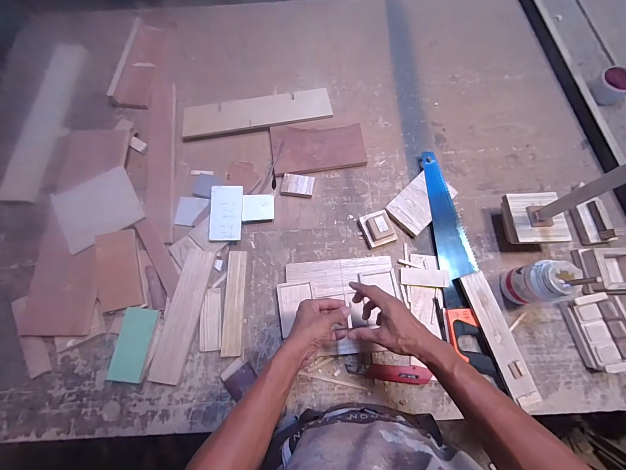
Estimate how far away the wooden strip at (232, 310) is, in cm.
62.3
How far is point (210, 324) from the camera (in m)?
0.611
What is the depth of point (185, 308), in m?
0.597
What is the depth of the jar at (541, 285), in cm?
57.7
